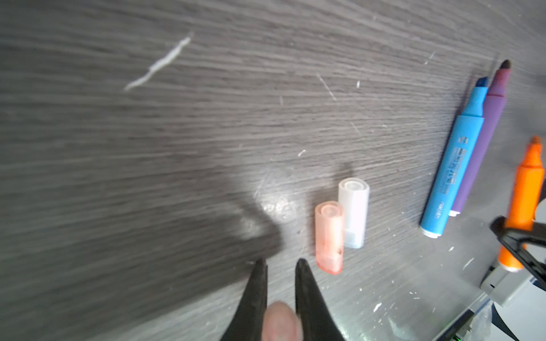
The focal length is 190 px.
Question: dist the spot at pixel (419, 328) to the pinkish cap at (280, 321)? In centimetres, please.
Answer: 34.5 cm

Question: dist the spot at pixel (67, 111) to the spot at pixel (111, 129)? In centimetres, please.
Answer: 1.0 cm

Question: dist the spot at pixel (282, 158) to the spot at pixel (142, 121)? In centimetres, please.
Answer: 5.2 cm

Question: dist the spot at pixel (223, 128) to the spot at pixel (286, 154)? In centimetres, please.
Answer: 3.0 cm

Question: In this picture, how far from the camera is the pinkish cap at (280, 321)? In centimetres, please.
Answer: 6.0 cm

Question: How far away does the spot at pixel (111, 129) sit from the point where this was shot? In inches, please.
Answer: 2.2 in

